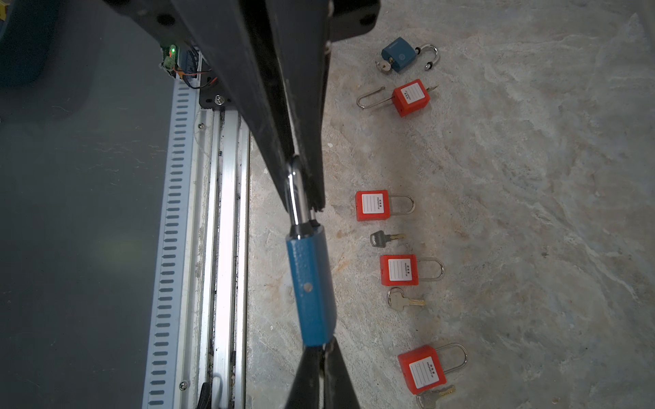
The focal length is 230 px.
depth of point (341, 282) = 0.331 metres
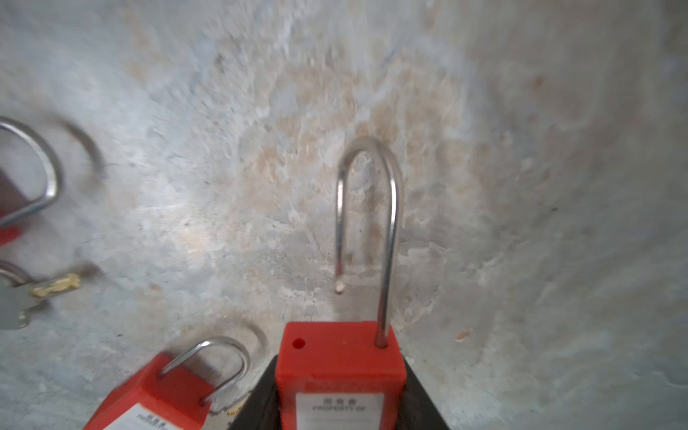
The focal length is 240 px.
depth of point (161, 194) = 0.100 metres
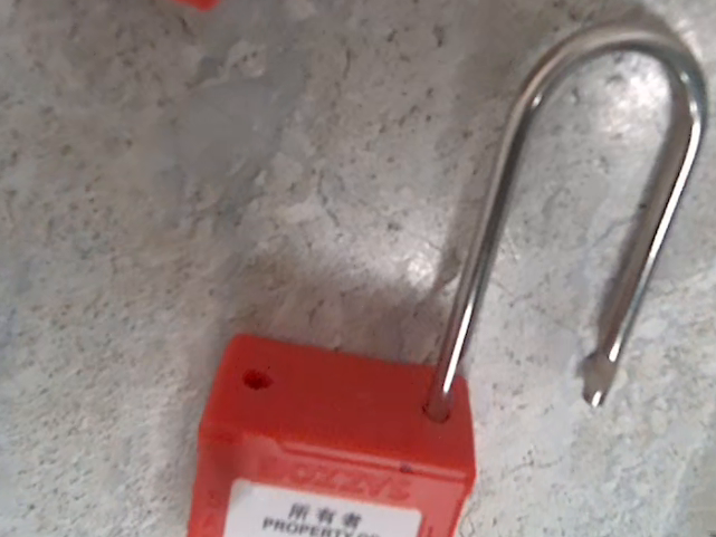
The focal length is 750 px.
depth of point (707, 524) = 0.140 metres
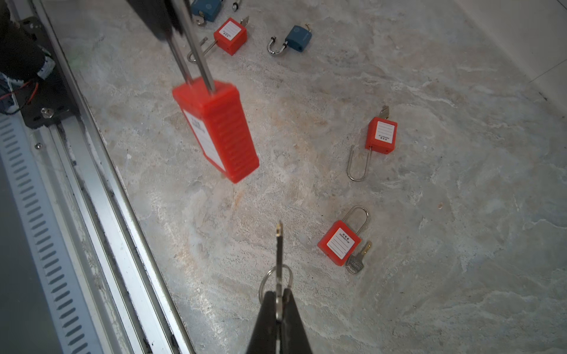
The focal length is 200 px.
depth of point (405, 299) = 0.280 metres
